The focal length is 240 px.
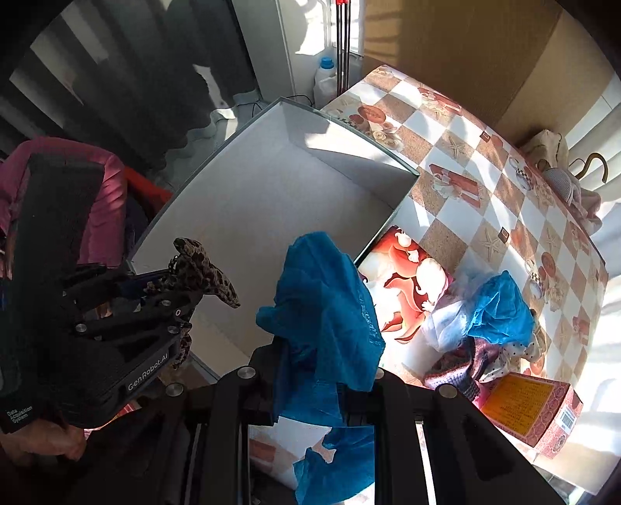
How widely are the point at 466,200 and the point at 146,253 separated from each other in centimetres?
46.1

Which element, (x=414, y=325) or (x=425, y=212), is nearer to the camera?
(x=414, y=325)

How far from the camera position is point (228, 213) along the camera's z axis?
0.329 meters

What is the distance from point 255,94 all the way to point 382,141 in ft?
3.482

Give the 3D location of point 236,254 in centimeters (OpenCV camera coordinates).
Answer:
(-10.4, -1.6, 31.5)

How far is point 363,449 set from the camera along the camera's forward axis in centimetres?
9.3

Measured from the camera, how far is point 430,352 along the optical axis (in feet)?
0.895

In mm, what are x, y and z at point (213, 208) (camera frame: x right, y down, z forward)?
(-141, -81, 313)

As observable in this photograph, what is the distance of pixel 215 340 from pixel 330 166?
11.58 inches

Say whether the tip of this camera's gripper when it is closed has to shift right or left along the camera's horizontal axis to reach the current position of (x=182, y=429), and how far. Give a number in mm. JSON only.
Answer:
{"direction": "left", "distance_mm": 40}

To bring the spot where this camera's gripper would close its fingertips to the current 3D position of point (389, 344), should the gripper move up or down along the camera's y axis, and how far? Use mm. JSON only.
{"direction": "down", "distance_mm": 41}

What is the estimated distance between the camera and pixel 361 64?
2.477ft

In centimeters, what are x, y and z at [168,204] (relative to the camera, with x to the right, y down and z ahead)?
(-16.7, -7.1, 23.6)

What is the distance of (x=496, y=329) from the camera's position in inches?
7.87

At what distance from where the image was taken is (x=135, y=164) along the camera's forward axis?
82.4cm

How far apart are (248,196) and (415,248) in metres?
0.238

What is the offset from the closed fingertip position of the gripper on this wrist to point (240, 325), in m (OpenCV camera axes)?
(-0.095, 0.041, 0.166)

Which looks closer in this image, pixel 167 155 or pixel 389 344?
pixel 389 344

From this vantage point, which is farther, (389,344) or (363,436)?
(389,344)

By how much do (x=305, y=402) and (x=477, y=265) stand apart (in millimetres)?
319

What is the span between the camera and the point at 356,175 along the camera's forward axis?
0.310 meters

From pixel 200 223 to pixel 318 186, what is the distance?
176 millimetres

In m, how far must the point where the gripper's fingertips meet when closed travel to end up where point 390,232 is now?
0.158

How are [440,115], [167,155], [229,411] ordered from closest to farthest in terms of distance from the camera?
1. [229,411]
2. [440,115]
3. [167,155]

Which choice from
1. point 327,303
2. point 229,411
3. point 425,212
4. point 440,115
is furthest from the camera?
point 440,115

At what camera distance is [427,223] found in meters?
0.309

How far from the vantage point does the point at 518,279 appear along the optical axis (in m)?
0.280
